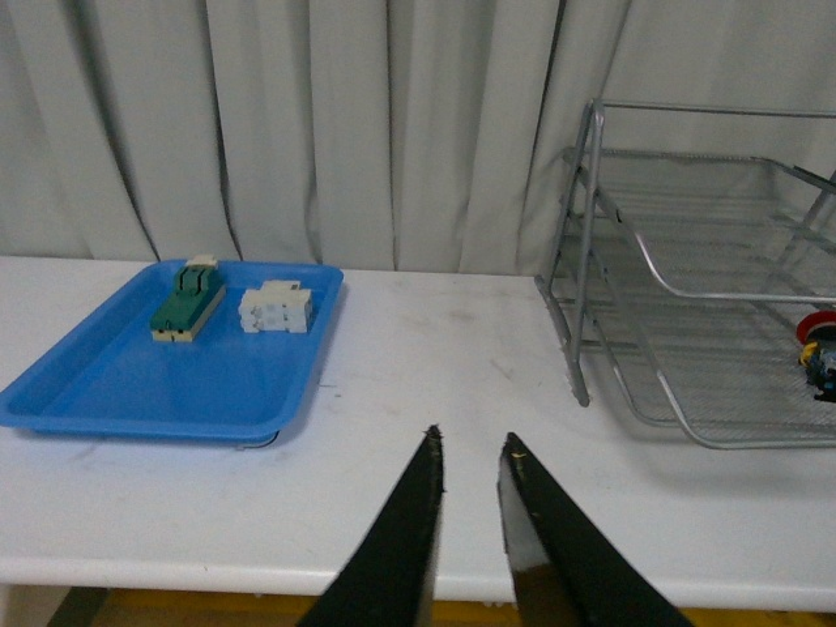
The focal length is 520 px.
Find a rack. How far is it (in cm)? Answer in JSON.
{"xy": [588, 261], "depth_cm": 52.5}
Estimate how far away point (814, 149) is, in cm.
63.4
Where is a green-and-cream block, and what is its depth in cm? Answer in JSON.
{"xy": [182, 299], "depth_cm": 60.6}
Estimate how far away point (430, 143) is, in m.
0.65
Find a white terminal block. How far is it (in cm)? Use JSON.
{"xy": [274, 307], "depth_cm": 59.5}
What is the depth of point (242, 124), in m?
0.63
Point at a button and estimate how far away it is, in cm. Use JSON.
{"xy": [820, 346], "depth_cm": 38.2}
